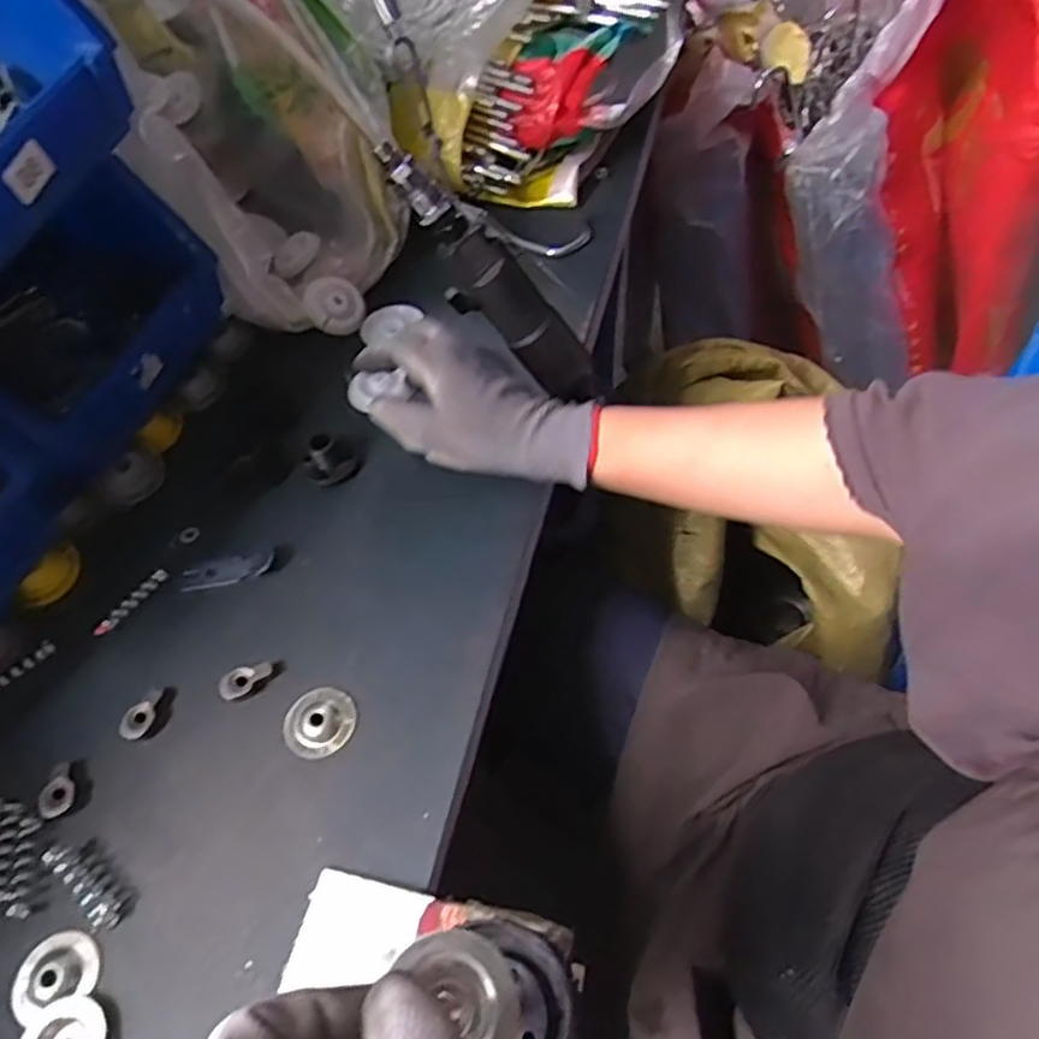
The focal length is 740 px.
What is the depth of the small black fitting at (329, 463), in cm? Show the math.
Edge pixels: (304, 460), (360, 460)
True size: about 3.9 cm
Size in the image = 360 - 304 = 56 px
Distance = focal length * true size / size in the image = 740 * 3.9 / 56 = 51.5 cm
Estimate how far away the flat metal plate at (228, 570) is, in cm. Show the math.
Edge pixels: (180, 581), (275, 562)
True size: about 6.3 cm
Size in the image = sqrt((275 - 180)^2 + (581 - 562)^2) = 97 px
Distance = focal length * true size / size in the image = 740 * 6.3 / 97 = 48.1 cm
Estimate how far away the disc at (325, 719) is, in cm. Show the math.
Edge pixels: (282, 723), (357, 723)
True size: about 4.3 cm
Size in the image = 357 - 282 = 75 px
Distance = focal length * true size / size in the image = 740 * 4.3 / 75 = 42.4 cm
